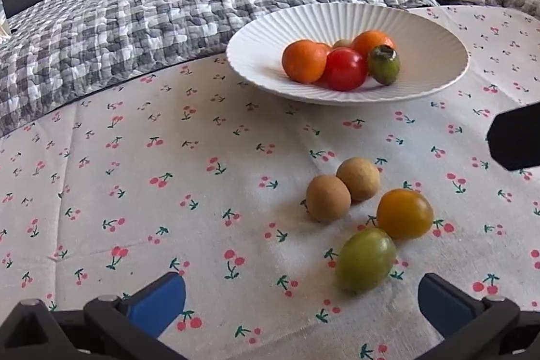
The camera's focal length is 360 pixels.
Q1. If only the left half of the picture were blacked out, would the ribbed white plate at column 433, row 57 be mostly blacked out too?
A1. no

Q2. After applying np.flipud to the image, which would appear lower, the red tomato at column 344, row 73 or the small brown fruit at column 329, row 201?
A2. the red tomato

